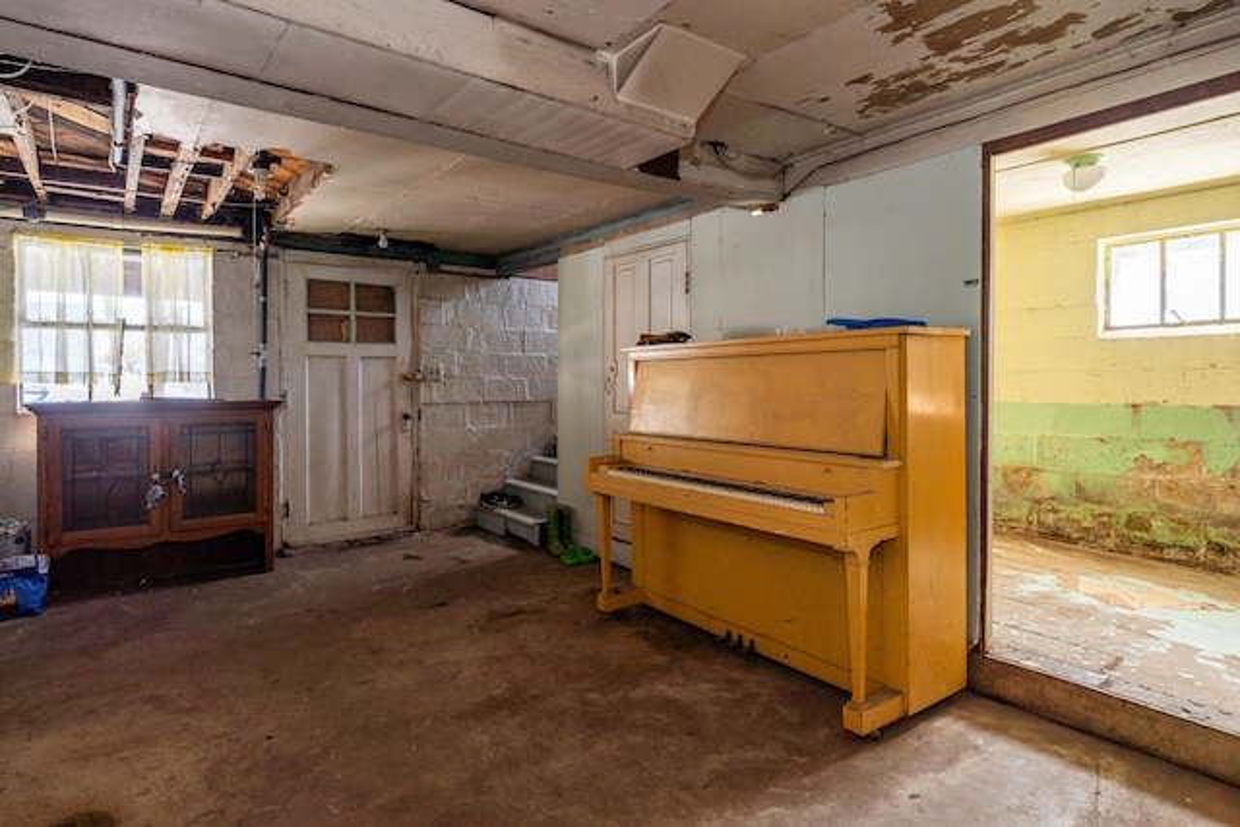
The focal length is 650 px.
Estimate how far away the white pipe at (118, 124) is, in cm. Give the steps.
Opposite edges: (119, 79), (118, 168)
Actual size: about 36.1 cm
Size in pixels = sqrt((119 - 118)^2 + (168 - 79)^2) = 89 px
Depth = focal length * actual size / size in pixels = 650 * 36.1 / 89 = 263.7 cm
